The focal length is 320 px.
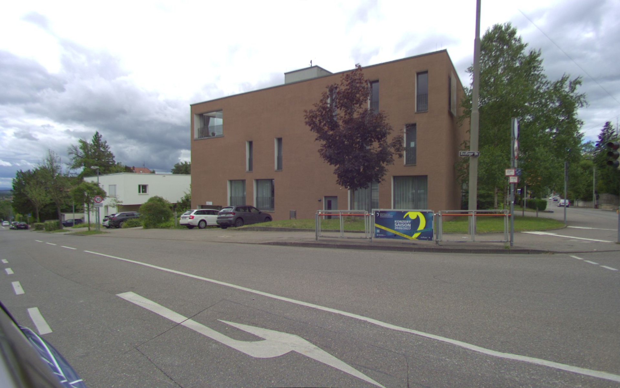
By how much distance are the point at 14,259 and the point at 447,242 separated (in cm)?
1495

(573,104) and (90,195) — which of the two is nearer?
(573,104)

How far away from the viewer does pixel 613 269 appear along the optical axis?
21.9 feet

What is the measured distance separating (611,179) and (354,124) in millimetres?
60841

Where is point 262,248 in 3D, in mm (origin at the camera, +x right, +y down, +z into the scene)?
(-1529, 1932, 11495)

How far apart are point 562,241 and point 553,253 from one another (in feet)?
6.86

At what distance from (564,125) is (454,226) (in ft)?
37.8

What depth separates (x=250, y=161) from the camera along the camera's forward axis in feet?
91.6

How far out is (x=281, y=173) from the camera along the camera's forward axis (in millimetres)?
25620

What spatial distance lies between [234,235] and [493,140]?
17040mm

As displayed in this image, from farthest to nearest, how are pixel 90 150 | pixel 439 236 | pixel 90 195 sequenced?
pixel 90 150 > pixel 90 195 > pixel 439 236

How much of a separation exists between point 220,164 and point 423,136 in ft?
58.4

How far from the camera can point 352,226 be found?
592 inches

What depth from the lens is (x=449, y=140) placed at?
20552 mm

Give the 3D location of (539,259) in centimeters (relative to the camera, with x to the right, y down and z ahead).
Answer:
(574, 159, 790)

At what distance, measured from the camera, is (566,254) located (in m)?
8.55

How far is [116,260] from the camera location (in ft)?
31.7

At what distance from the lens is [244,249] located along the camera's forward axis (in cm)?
1162

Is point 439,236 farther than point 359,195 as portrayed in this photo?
No

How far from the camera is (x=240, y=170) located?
27973 mm

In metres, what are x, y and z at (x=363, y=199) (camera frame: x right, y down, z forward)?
(4.10, 0.45, 22.67)

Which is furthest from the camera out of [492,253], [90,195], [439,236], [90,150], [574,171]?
[90,150]

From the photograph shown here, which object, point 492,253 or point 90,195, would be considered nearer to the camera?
point 492,253
